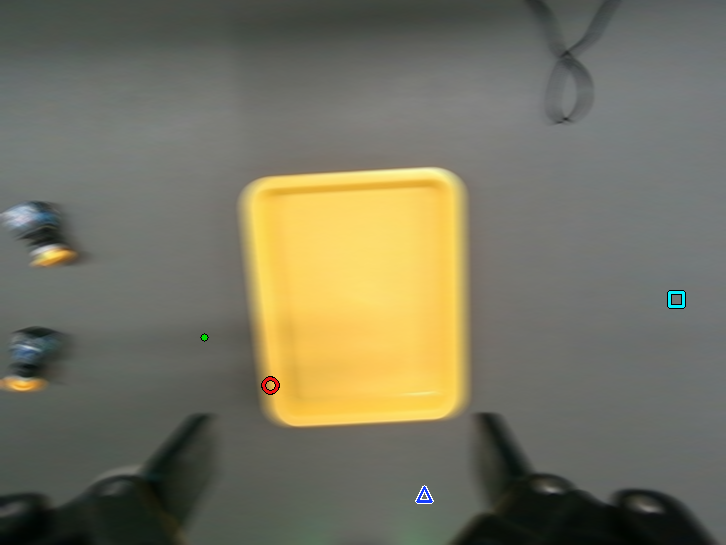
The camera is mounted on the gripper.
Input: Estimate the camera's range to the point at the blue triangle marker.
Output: 64.9 cm
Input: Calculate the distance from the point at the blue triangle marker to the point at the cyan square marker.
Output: 44.7 cm
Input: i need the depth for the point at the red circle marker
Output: 59.1 cm
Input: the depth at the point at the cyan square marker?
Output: 58.4 cm
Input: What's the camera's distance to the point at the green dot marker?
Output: 60.1 cm
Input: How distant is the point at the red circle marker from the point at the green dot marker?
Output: 11.2 cm
